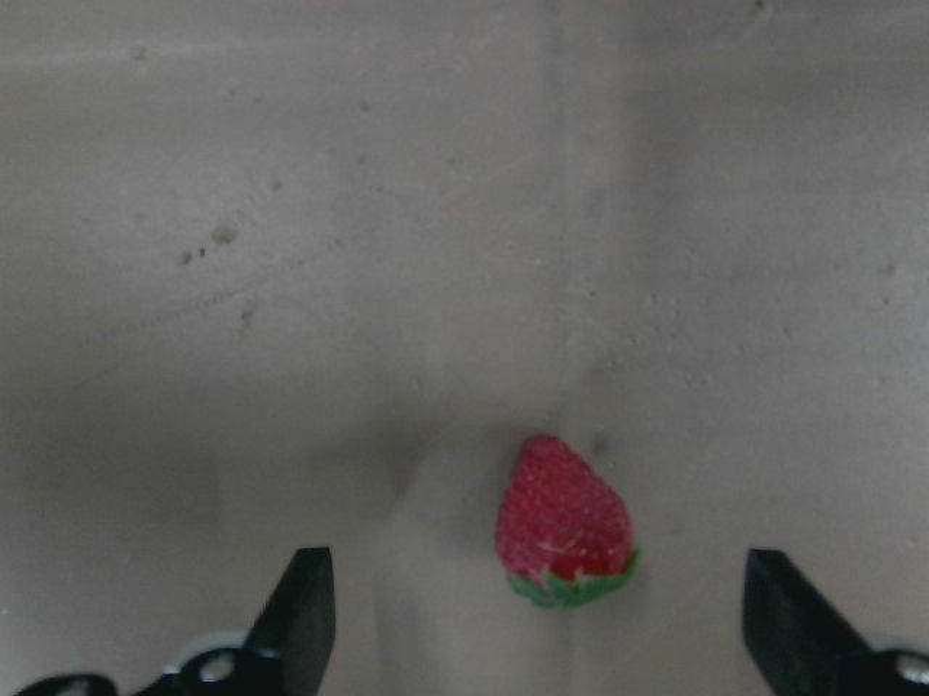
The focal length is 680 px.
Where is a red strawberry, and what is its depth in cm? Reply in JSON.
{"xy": [566, 551], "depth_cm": 16.2}
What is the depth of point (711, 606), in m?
0.192
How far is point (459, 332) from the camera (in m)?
0.164
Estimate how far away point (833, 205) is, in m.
0.164
